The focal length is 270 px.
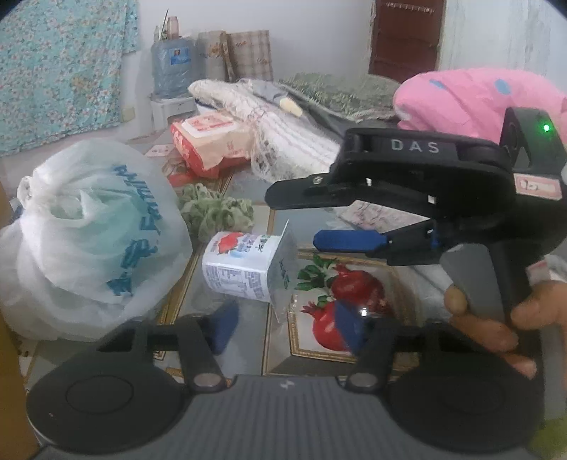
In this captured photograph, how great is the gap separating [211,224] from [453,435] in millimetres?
240

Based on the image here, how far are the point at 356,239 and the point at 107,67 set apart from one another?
1.83m

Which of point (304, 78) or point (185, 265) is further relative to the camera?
point (304, 78)

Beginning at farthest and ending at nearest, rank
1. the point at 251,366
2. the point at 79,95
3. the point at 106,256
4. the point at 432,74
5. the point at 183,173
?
1. the point at 79,95
2. the point at 432,74
3. the point at 183,173
4. the point at 251,366
5. the point at 106,256

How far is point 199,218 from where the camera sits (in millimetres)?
243

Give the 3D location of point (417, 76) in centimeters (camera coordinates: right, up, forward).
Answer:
(31.4, 39.7, 49.1)

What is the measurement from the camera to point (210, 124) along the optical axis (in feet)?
1.25

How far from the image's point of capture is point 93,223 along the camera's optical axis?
5.98 inches

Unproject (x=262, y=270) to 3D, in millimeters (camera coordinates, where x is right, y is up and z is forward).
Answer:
(-16, -19, 178)

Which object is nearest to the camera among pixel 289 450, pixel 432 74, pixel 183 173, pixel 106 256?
pixel 289 450

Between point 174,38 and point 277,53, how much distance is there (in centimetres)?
85.1

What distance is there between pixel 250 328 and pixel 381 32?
9.449 feet

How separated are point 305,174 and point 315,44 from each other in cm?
218.1

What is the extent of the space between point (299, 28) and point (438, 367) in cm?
235.1

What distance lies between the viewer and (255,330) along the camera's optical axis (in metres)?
0.21

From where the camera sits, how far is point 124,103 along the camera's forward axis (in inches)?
52.49

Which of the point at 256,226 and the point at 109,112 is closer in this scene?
the point at 256,226

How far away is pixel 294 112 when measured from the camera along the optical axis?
0.42m

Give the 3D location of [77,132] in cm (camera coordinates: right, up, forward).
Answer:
(-134.7, 71.5, 123.1)

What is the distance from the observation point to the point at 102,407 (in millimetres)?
42

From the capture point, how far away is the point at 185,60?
123.1 centimetres

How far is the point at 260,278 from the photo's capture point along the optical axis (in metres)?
0.18

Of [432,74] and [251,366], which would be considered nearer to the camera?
[251,366]
